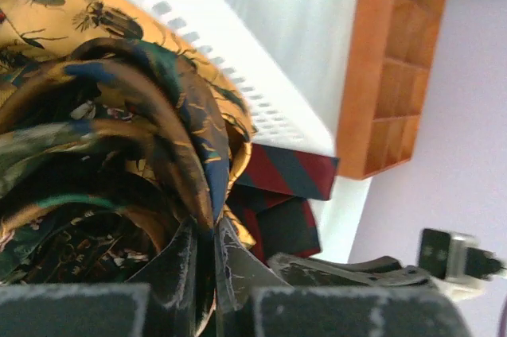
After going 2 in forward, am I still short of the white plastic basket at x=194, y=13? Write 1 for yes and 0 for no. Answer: 1
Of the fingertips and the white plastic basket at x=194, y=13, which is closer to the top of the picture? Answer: the white plastic basket at x=194, y=13
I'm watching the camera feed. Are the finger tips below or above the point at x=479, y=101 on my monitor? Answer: below
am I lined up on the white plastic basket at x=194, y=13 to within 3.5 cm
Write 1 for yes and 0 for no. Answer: 0
